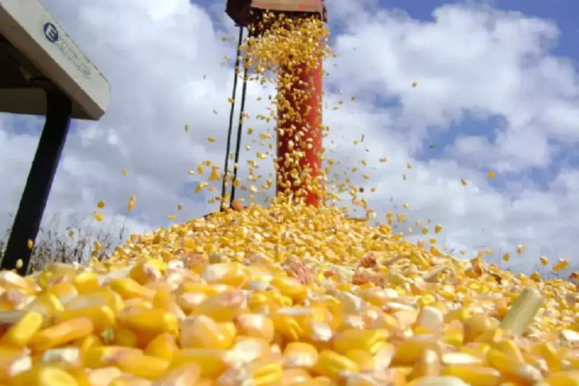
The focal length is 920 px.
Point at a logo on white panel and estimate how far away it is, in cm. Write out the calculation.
Pixel: (65, 49)
Endpoints: (44, 23), (90, 77)
Size in the image = √((90 − 44)² + (77 − 23)²) = 71 px
Real size ≈ 26.4 cm
Depth = focal length × real size ÷ size in the image = 920 × 26.4 ÷ 71 = 342.1 cm
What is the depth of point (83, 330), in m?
2.016
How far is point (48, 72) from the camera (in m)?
3.439
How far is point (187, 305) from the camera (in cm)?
210.4
